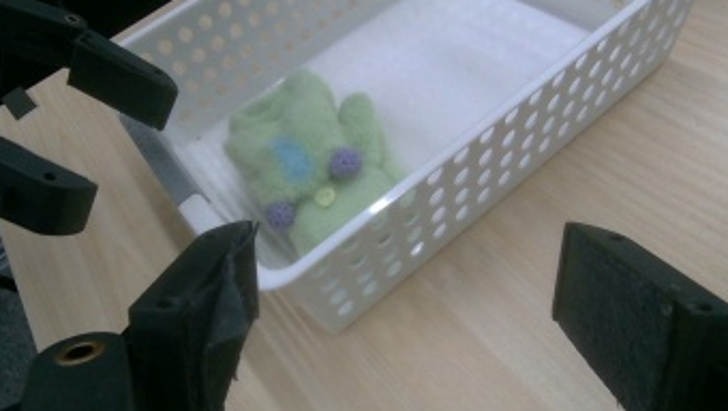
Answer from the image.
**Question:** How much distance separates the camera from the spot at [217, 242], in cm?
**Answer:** The spot at [217, 242] sits about 8.6 cm away.

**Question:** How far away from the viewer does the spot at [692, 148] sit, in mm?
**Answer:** Maybe 249 mm.

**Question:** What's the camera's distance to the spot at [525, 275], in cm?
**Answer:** Estimated at 23.0 cm.

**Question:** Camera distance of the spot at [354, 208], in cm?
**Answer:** Close to 23.1 cm.

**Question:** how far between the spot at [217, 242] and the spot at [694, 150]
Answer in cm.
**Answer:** It comes to 26.3 cm.

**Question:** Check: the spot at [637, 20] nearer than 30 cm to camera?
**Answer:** yes

